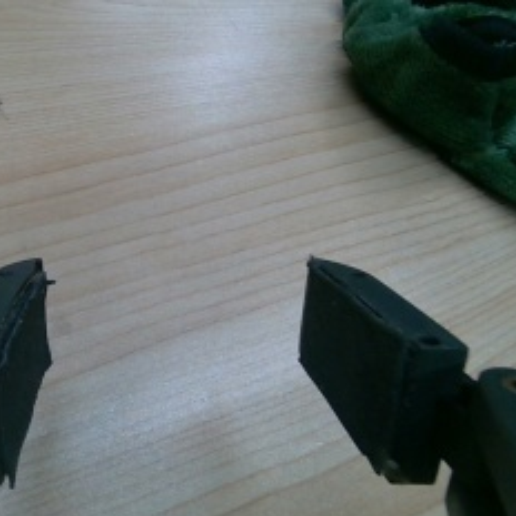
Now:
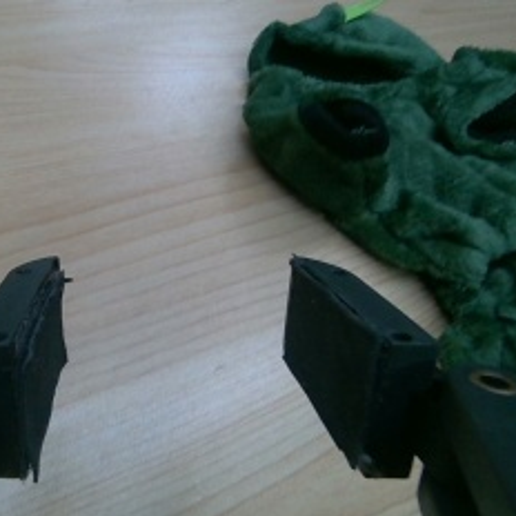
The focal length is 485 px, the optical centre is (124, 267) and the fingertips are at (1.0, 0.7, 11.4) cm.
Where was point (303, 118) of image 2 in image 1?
[428, 37]
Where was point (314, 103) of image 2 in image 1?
[441, 21]
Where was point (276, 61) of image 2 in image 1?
out of view
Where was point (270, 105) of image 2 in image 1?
[380, 31]
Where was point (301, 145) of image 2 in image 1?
[423, 68]
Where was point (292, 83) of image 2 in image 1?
[399, 11]
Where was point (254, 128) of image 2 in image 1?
[362, 57]
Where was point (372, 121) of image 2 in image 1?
[515, 35]
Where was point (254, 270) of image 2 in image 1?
[363, 208]
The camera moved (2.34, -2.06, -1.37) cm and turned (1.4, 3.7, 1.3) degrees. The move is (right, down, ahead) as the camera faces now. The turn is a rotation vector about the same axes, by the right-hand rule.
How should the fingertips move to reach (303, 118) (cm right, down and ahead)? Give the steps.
In image 1: (428, 37)
Lens distortion: small
With the camera's turn undone = (428, 37) rotated by (-1.4, -3.7, -1.3) degrees = (378, 53)
Disparity in x = 378 - 303 = 75 px
Pixels from centre = 378 - 124 = 254 px
Depth = (focal length · move right - pixels from centre · move ahead) / disparity = (485 · 2.34 - 254 · (-1.37)) / 75 = (1134.9 - (-347.98)) / 75 = 1482.88 / 75 = 19.8 cm
Right of the camera = (x - centre x) · depth / focal length = (303 - 124) · 19.8 / 485 = 7.3 cm
Down from the camera = (y - centre y) · depth / focal length = (118 - 267) · 19.8 / 485 = -6.1 cm
Offset = (right, down, depth) - fingertips = (7.3, -6.1, 19.8) - (1.0, 0.7, 11.4) = (6.3, -6.8, 8.4) cm
Is that point where the fingertips would close? no
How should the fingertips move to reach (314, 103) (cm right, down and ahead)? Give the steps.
In image 1: (441, 21)
Lens distortion: small
With the camera's turn undone = (441, 21) rotated by (-1.4, -3.7, -1.3) degrees = (390, 38)
Disparity in x = 390 - 314 = 76 px
Pixels from centre = 390 - 124 = 266 px
Depth = (focal length · move right - pixels from centre · move ahead) / disparity = (485 · 2.34 - 266 · (-1.37)) / 76 = (1134.9 - (-364.42)) / 76 = 1499.32 / 76 = 19.7 cm
Right of the camera = (x - centre x) · depth / focal length = (314 - 124) · 19.7 / 485 = 7.7 cm
Down from the camera = (y - centre y) · depth / focal length = (103 - 267) · 19.7 / 485 = -6.7 cm
Offset = (right, down, depth) - fingertips = (7.7, -6.7, 19.7) - (1.0, 0.7, 11.4) = (6.7, -7.4, 8.3) cm
Is that point where the fingertips would close? no
